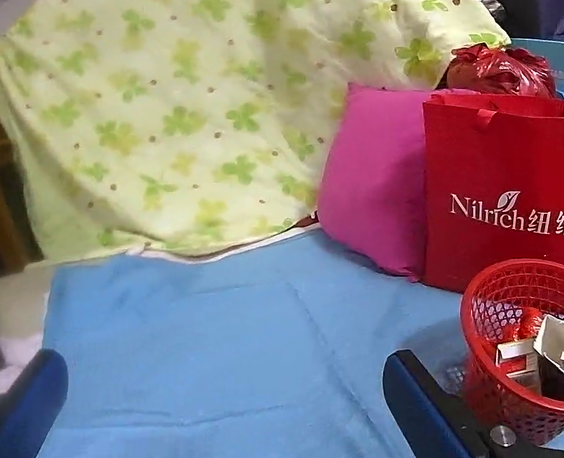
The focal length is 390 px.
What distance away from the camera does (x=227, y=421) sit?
1.588 feet

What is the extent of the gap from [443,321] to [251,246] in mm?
561

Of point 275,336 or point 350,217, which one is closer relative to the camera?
point 275,336

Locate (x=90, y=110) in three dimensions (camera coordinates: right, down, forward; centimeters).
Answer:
(-57.2, -37.2, 104.8)

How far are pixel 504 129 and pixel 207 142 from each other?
89.7 cm

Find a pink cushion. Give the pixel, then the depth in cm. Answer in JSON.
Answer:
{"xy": [376, 183], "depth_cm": 74.4}

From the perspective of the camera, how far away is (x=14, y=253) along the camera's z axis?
959 millimetres

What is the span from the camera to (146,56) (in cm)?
106.9

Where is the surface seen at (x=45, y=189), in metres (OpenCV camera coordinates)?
(-0.747, -0.133, 1.076)

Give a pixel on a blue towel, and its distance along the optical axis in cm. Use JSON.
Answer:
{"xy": [211, 380], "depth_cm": 56.6}

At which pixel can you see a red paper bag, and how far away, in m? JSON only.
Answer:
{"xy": [525, 202], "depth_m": 0.485}

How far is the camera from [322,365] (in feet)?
1.820

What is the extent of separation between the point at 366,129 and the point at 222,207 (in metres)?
0.479

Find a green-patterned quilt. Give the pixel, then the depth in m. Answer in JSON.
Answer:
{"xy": [211, 75], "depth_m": 1.132}

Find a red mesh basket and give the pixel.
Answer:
[500,294]

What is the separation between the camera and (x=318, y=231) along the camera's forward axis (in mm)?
1025

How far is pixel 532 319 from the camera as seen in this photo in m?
0.405

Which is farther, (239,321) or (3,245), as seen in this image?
(3,245)

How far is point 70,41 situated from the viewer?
0.996 m

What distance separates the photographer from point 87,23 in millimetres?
997

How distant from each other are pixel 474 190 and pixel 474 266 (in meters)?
0.137

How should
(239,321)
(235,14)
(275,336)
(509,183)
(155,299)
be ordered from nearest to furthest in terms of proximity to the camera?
(509,183), (275,336), (239,321), (155,299), (235,14)
